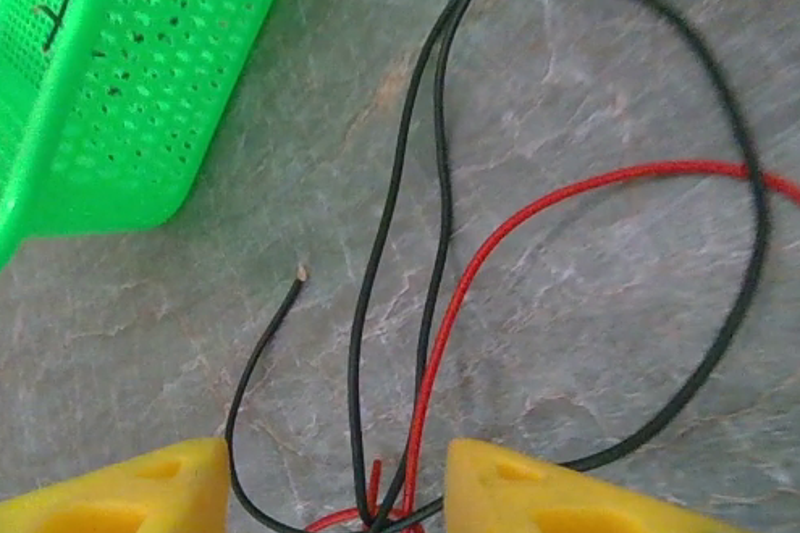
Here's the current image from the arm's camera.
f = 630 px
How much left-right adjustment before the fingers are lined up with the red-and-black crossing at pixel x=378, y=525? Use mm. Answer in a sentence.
The off-center distance of the red-and-black crossing at pixel x=378, y=525 from the gripper centerline is 13 mm to the right.
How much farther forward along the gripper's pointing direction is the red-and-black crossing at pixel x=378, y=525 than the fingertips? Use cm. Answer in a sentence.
The approach-axis offset between the TCP and the red-and-black crossing at pixel x=378, y=525 is 8 cm.
